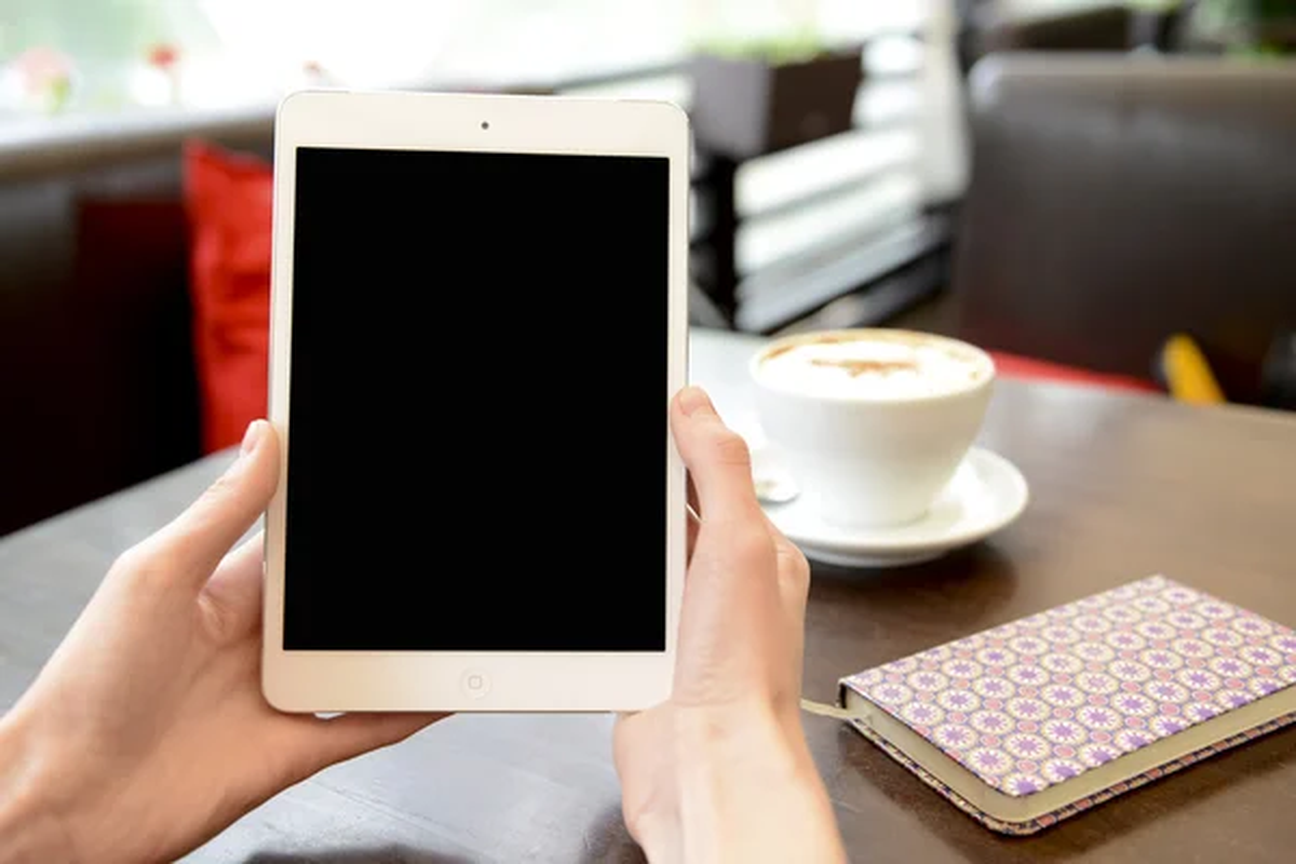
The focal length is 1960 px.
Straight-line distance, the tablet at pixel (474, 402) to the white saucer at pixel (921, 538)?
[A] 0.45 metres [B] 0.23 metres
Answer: B
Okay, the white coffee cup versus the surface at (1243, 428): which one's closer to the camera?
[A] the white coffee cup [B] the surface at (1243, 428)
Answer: A
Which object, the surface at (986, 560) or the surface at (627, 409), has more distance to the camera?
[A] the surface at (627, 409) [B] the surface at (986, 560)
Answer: B
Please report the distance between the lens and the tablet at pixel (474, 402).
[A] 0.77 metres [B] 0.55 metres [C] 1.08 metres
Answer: A
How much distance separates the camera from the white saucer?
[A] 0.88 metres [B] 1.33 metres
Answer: A
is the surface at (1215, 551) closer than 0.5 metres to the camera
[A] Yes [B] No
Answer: B
